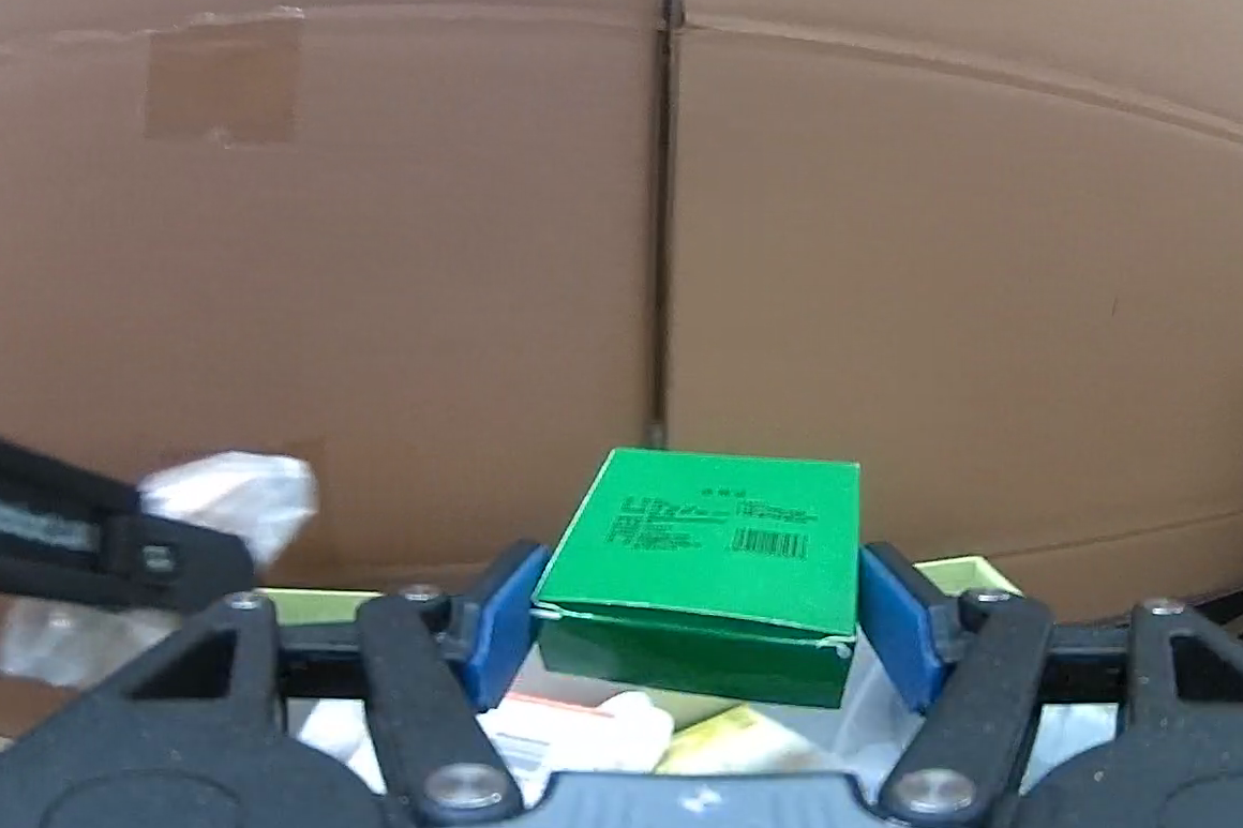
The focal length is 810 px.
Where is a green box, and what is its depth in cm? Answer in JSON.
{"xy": [699, 575], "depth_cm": 11.8}
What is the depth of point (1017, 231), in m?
0.34
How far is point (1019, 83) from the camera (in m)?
0.33
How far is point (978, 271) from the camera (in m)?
0.33
